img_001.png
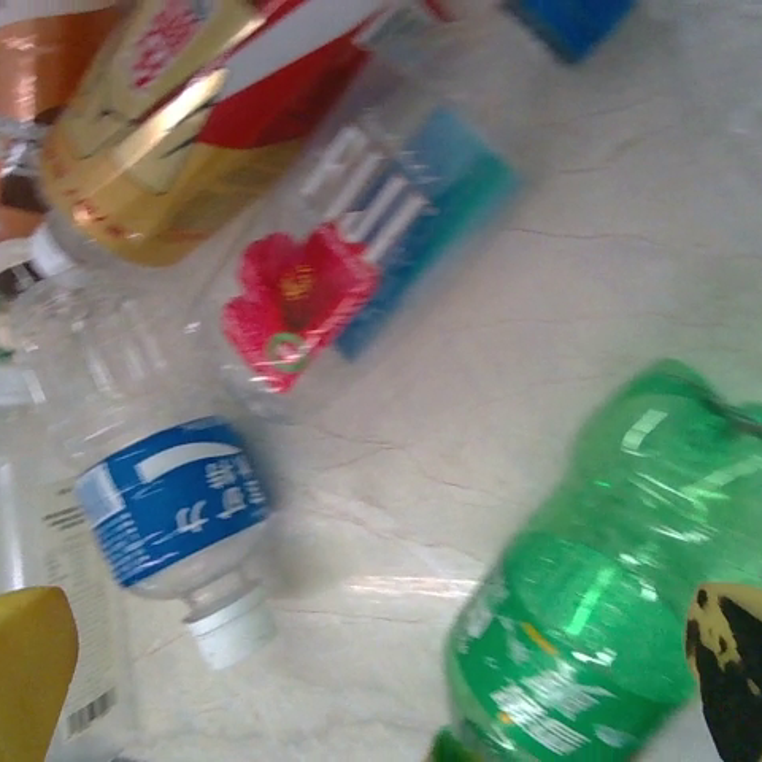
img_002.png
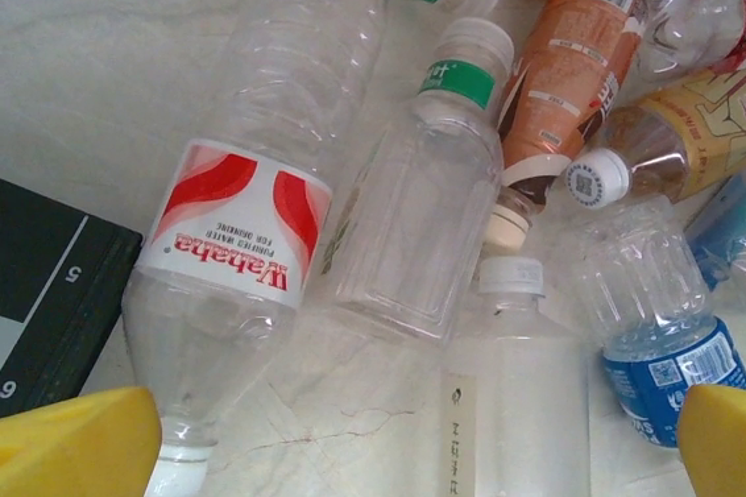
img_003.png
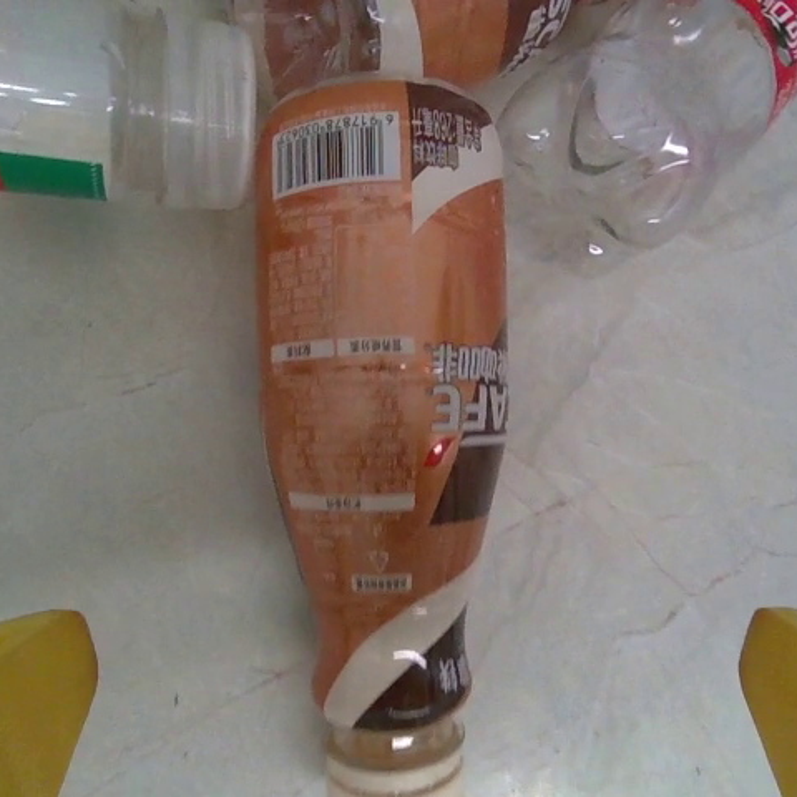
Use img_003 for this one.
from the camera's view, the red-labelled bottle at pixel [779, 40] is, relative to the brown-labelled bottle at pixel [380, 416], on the right.
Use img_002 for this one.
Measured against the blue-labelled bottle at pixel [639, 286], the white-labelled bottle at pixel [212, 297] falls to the left in the image.
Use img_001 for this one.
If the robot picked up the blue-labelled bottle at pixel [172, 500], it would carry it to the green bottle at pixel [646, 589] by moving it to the right in the frame.
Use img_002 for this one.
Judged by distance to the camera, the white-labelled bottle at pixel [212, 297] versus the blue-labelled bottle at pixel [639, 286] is closer.
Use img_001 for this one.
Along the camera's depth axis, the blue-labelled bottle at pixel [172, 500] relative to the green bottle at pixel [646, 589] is farther.
